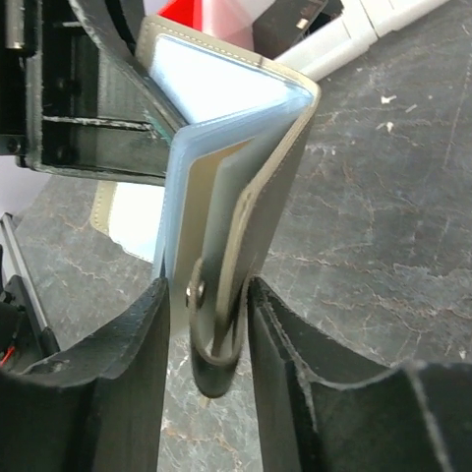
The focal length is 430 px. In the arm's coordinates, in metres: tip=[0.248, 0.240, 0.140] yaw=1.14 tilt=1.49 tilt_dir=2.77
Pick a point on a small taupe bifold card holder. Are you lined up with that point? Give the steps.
Small taupe bifold card holder: at (228, 196)
Spot straight below the gripper: (208, 285)
Gap right in the image ≈ 0.026 m
Gap up in the image ≈ 0.012 m
Image right, in the arm's axes = (cos(yaw), sin(yaw)) = (cos(1.14), sin(1.14)) = (0.418, 0.909)
Image up, in the arm's axes = (-sin(yaw), cos(yaw)) = (-0.909, 0.418)
Move = gap right × image right + gap up × image up = 0.026 × (0.418, 0.909) + 0.012 × (-0.909, 0.418) = (0.000, 0.029) m
New position = tip + move = (0.248, 0.240) + (0.000, 0.029) = (0.248, 0.269) m
Length of the move = √(0.000² + 0.029²) = 0.029 m
Lined up (within 0.02 m)? 0.029 ≥ 0.02, so no
